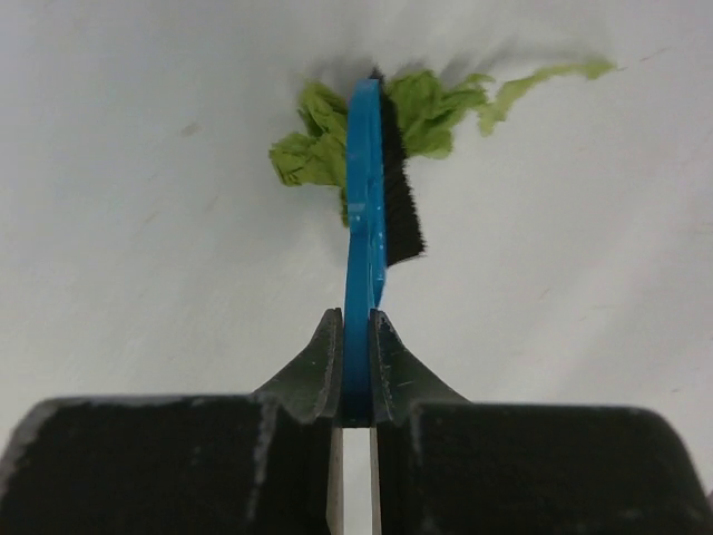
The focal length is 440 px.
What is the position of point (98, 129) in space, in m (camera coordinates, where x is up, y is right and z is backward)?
(0.060, -0.118, -0.198)

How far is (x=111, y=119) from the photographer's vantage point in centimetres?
19.8

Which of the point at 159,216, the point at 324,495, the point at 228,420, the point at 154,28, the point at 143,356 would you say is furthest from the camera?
the point at 143,356

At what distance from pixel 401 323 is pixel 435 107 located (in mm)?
124

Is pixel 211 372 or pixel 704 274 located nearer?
pixel 211 372

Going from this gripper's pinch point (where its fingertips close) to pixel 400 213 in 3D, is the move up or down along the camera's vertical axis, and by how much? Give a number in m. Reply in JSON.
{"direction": "up", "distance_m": 0.041}

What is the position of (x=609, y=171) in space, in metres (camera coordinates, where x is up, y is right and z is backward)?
(0.054, 0.152, -0.257)

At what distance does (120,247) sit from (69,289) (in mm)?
34

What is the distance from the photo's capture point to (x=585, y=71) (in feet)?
0.769

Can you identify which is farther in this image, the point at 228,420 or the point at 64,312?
the point at 64,312

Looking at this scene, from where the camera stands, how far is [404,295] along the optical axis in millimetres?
257

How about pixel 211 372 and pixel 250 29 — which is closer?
pixel 250 29

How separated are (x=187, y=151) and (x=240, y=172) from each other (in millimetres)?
26

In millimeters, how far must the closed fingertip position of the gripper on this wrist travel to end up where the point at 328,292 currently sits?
98

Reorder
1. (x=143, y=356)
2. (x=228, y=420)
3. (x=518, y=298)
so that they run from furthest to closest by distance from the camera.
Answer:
(x=518, y=298)
(x=143, y=356)
(x=228, y=420)

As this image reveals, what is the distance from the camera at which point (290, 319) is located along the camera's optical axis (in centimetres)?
24.8

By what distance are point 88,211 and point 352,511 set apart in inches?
10.19

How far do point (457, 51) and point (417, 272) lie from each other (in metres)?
0.118

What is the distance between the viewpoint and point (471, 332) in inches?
10.84

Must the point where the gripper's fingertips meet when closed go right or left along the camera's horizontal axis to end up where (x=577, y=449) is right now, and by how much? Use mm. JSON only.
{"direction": "right", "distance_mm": 17}

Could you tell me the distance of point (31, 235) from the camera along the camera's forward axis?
206 millimetres

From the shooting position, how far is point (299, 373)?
0.293 ft

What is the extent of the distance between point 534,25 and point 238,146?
0.163 metres

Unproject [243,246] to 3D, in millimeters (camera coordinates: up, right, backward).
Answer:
(8, -60, -228)

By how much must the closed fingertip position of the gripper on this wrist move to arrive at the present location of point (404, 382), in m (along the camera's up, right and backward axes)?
(-0.007, 0.011, 0.066)

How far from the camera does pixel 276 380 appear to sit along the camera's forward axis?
8.7cm

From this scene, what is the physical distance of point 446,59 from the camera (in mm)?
218
